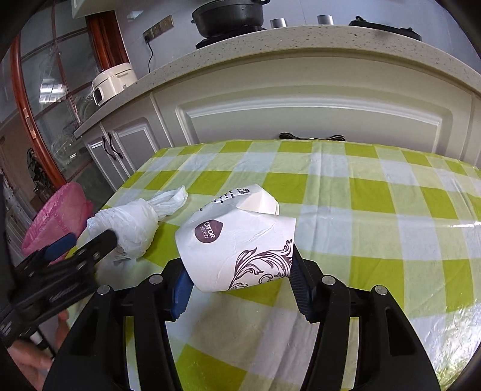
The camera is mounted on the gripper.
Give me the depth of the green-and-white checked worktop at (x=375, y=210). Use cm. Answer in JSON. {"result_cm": 16.3}
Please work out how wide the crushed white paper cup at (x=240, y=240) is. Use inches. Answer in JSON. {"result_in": 2.5}
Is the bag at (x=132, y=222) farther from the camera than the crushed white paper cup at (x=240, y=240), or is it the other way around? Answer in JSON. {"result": "bag"}
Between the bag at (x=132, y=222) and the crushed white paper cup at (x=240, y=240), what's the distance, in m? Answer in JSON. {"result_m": 0.145}
